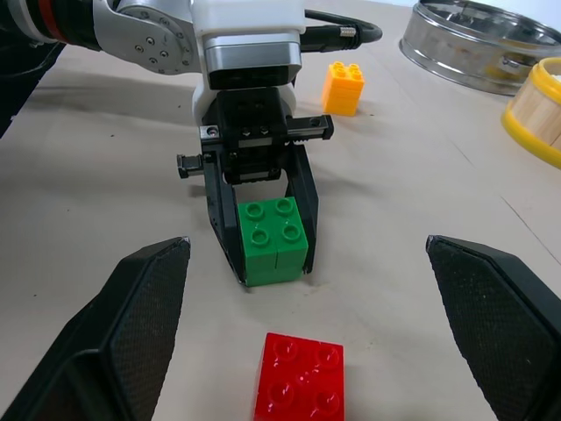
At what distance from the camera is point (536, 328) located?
0.061 metres

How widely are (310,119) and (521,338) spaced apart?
157 mm

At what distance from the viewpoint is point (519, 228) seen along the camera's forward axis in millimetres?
253

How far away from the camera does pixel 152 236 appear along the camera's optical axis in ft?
0.647

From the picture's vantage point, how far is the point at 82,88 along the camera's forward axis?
0.303 meters

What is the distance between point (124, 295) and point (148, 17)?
20.8cm

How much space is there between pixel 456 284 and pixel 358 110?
0.293 meters

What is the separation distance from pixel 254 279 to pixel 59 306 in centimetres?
9.2

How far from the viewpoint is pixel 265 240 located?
162 millimetres

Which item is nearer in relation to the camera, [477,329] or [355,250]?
[477,329]

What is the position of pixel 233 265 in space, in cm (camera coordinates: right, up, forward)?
(-2.1, -2.8, 17.6)

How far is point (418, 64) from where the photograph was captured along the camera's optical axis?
1.591ft

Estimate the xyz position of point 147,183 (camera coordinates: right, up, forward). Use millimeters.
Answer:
(-84, 18, 228)

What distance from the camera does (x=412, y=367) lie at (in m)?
0.161

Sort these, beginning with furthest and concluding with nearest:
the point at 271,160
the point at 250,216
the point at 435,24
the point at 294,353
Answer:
1. the point at 435,24
2. the point at 271,160
3. the point at 250,216
4. the point at 294,353

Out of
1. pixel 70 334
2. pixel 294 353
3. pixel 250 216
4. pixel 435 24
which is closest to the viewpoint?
pixel 70 334

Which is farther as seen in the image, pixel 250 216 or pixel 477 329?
pixel 250 216

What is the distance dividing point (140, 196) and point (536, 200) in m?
0.307

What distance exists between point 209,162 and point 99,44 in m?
0.125

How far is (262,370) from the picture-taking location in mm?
120

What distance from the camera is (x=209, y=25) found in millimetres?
135

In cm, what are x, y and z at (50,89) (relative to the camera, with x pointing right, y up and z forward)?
(-19.2, 10.3, 29.3)

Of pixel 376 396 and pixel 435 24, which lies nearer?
pixel 376 396
